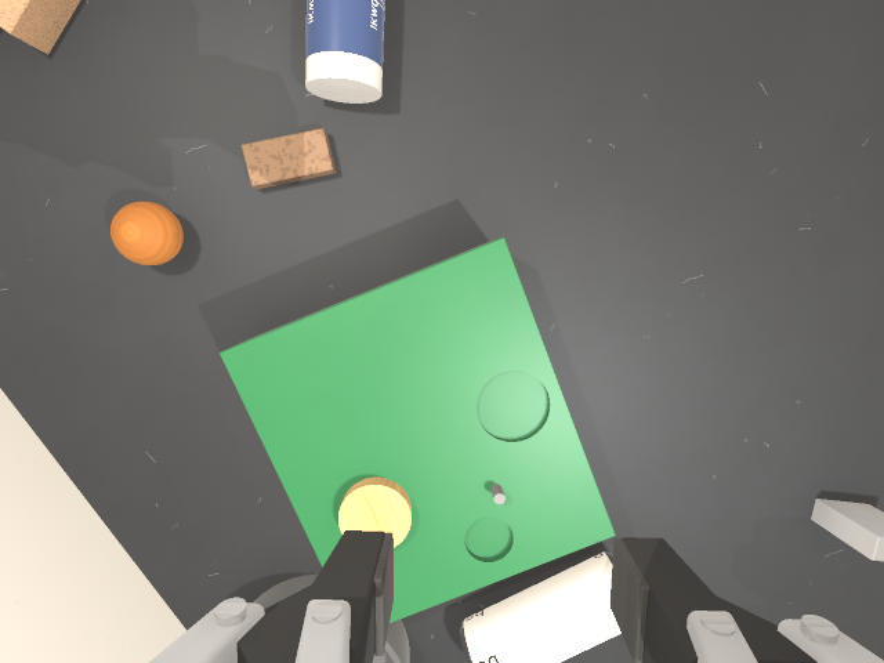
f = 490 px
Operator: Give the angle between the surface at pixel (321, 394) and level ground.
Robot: 0°
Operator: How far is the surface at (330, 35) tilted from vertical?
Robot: 79°
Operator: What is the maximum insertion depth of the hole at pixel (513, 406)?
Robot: 0.004 m
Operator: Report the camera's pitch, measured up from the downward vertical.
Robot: 8°
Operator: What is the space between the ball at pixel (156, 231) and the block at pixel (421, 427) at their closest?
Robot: 0.075 m
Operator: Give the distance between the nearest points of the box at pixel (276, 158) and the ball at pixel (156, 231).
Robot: 0.055 m
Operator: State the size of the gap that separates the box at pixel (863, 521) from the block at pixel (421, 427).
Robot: 0.193 m
